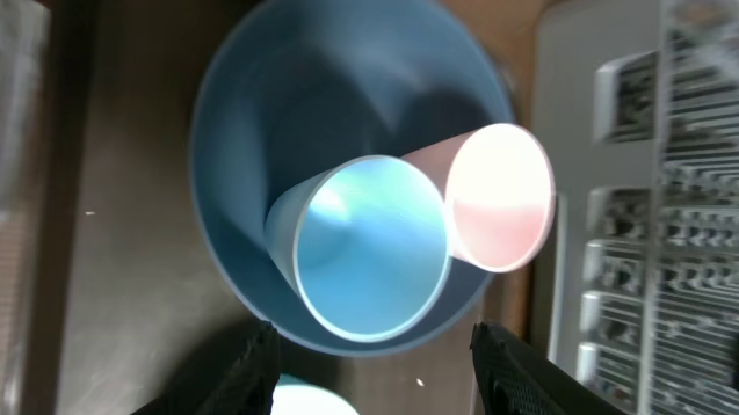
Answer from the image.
Q1. Is the surface at (58, 375) farther from the camera than the surface at (446, 125), or is it the other way around?
A1. Between the surface at (58, 375) and the surface at (446, 125), the greater distance from the camera belongs to the surface at (446, 125).

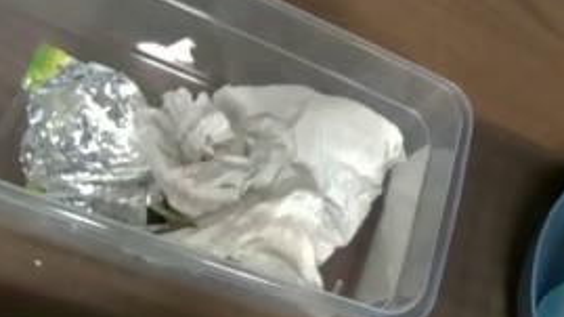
Q2. Is the surface at (141, 13) farther from the camera than the surface at (510, 34), or is it the other way around?
A2. Between the surface at (141, 13) and the surface at (510, 34), the greater distance from the camera belongs to the surface at (510, 34).

